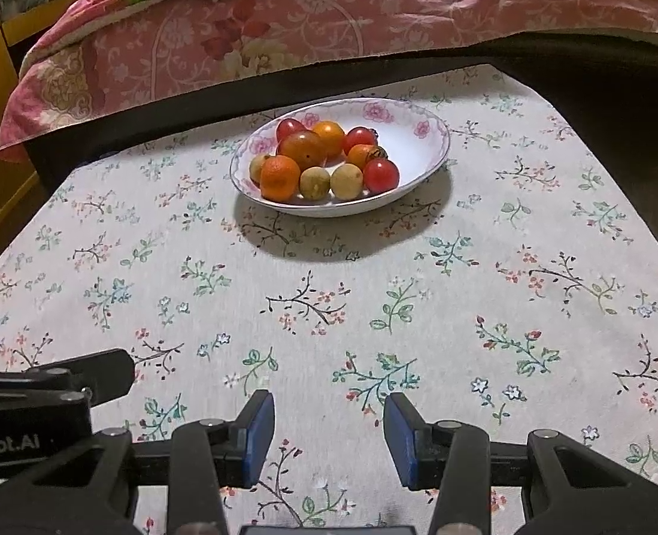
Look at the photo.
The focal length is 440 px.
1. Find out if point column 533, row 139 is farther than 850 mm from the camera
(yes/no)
No
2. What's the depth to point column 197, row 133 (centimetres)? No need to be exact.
50 cm
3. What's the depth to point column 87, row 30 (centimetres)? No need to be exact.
45 cm
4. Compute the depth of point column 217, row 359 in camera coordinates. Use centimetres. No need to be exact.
26 cm
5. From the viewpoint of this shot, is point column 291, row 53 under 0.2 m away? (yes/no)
No
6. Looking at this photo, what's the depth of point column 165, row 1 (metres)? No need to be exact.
0.44 m
